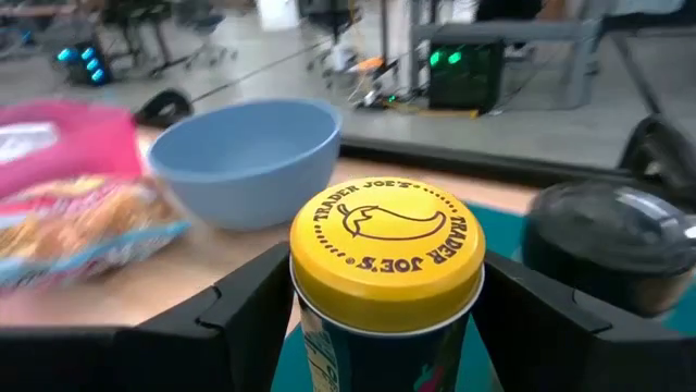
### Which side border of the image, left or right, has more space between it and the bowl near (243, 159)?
Right

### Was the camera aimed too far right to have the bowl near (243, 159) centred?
Yes

